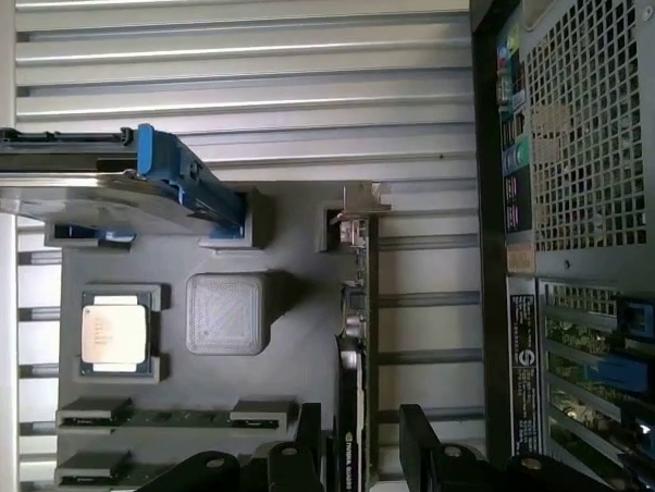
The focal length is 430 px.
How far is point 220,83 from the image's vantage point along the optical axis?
0.31m

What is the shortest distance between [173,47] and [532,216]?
0.880 feet

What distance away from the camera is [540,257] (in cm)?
23.1

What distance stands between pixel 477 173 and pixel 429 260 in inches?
2.75

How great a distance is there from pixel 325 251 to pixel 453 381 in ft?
0.42

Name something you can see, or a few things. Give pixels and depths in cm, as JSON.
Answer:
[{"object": "upright gpu", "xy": [358, 312], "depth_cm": 21.9}, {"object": "computer case", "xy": [590, 149], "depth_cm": 18.3}, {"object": "grey tray", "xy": [296, 372], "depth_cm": 28.8}]

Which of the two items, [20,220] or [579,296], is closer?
[579,296]

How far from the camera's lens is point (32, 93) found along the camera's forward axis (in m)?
0.31

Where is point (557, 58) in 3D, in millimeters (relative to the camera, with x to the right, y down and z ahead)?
(112, -92, 208)

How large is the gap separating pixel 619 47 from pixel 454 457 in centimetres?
16.4

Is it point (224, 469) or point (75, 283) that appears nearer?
point (224, 469)

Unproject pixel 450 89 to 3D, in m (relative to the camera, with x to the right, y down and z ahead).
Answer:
(0.088, -0.111, 0.304)

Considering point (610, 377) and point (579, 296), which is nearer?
point (610, 377)

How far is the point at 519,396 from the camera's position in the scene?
0.889 ft

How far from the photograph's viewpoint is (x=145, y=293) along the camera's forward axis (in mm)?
282

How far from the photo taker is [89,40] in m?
0.31

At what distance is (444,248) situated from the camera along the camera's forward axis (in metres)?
0.30

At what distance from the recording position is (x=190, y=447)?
0.28 meters
